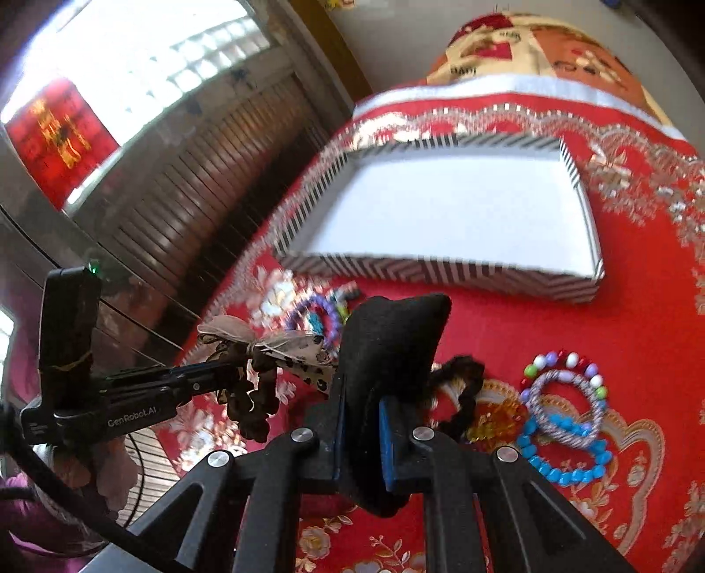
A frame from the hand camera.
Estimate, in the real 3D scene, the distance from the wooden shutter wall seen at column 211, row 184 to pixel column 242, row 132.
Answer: 143 millimetres
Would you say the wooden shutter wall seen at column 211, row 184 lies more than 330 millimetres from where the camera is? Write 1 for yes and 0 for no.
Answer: 1
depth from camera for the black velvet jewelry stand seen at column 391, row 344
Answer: 101 millimetres
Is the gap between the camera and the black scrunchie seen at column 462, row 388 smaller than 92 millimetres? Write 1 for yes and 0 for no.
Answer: 0
